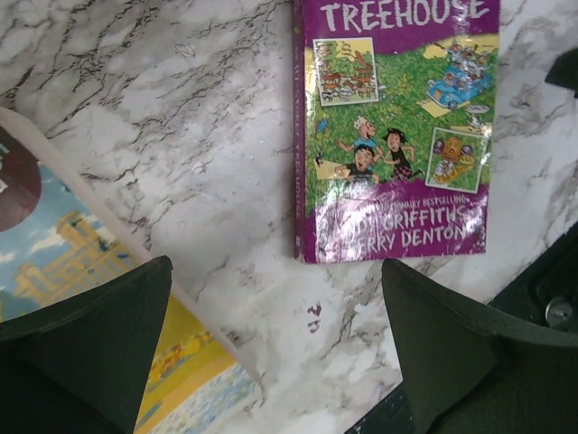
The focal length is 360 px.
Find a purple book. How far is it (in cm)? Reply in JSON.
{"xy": [394, 76], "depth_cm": 21.8}
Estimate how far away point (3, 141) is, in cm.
15.7
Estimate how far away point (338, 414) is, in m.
0.257
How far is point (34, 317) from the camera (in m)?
0.085
